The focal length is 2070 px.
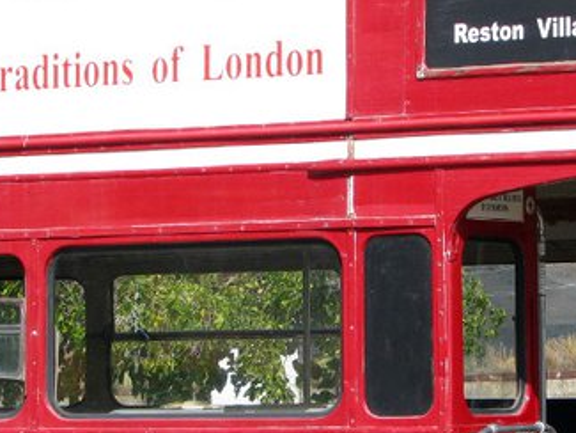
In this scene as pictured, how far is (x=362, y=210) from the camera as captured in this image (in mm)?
7308

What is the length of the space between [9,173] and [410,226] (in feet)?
5.30

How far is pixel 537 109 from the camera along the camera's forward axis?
7.05 meters

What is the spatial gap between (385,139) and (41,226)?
139 cm

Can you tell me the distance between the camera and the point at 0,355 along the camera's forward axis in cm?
789

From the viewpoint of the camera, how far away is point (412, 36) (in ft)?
23.9

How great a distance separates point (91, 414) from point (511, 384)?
1559mm

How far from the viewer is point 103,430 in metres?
7.63

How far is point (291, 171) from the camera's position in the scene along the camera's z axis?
7425 millimetres

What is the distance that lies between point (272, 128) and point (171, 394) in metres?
1.06

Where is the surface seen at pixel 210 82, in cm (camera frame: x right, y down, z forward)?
(-28, -49, 759)

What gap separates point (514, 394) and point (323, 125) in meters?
1.24

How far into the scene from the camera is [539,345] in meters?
7.81

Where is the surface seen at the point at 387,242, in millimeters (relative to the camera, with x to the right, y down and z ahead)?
(348, 90, 7272)

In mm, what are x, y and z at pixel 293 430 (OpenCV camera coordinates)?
(19, 754, 7317)

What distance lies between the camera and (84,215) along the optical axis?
7739mm

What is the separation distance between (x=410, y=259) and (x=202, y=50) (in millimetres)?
1119

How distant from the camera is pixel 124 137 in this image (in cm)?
769
